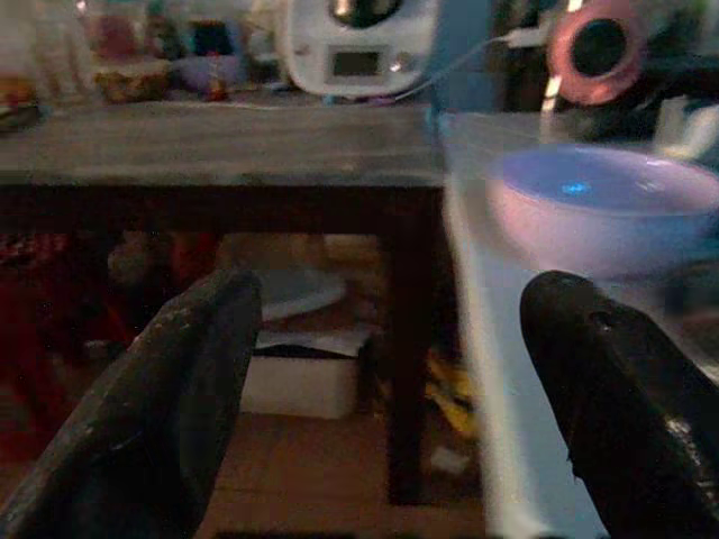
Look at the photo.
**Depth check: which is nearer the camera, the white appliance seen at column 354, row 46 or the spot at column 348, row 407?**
The white appliance seen at column 354, row 46.

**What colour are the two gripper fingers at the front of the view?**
Black

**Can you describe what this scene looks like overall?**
It is a dim, blurry view of a cluttered indoor space, with two gripper fingers in the foreground. A table with various items on it stands at the back, and a bowl rests on a pale surface to the right. More things, including a box, are stored on the floor under the table.

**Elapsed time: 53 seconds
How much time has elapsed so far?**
53 seconds

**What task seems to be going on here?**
Unclear; the open gripper isn't holding anything

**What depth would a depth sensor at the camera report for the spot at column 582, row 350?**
About 3.0 inches.

